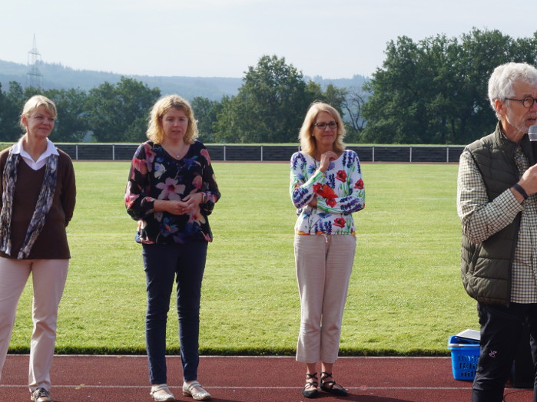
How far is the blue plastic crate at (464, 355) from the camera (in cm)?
687.9
